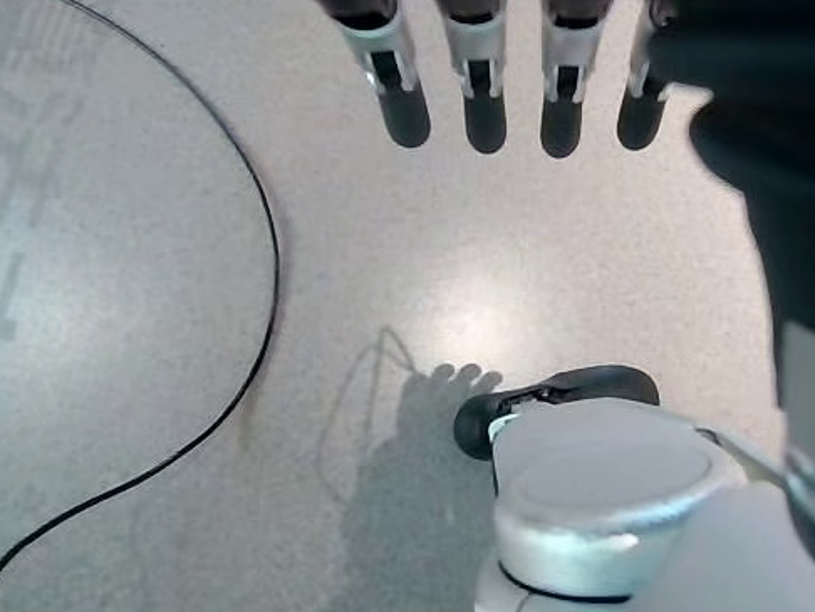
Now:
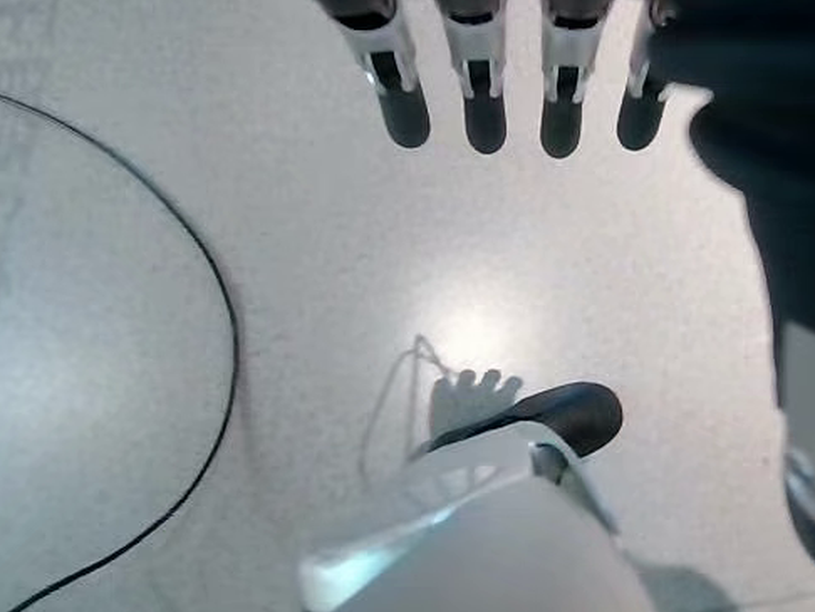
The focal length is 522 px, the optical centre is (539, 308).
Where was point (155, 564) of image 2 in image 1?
[169, 488]
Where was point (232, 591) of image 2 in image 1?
[244, 525]
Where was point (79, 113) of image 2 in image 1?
[149, 29]
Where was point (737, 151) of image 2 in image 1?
on the gripper
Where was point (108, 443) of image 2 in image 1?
[137, 360]
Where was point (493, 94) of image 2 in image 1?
on the gripper
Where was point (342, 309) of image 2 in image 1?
[388, 259]
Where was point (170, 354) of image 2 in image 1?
[210, 280]
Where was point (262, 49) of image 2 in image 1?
out of view
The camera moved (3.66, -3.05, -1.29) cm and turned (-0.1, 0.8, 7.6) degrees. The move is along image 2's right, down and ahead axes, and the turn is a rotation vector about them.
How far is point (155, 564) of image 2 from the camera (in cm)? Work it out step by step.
In image 1: (169, 488)
Lens distortion: small
Corrected for the turn = (169, 488) rotated by (0.1, -0.8, -7.6) degrees = (186, 537)
Parallax in x = 186 - 155 = 31 px
Pixels from centre = 186 - 539 = -353 px
Depth = (focal length × move right - pixels from centre × move ahead) / parallax = (522 × 3.66 - (-353) × (-1.29)) / 31 = (1910.52 - 455.37) / 31 = 1455.15 / 31 = 46.9 cm
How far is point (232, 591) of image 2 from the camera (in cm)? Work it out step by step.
In image 1: (244, 525)
Lens distortion: small
Corrected for the turn = (244, 525) rotated by (0.1, -0.8, -7.6) degrees = (266, 563)
Parallax in x = 266 - 232 = 34 px
Pixels from centre = 266 - 539 = -273 px
Depth = (focal length × move right - pixels from centre × move ahead) / parallax = (522 × 3.66 - (-273) × (-1.29)) / 34 = (1910.52 - 352.17) / 34 = 1558.35 / 34 = 45.8 cm
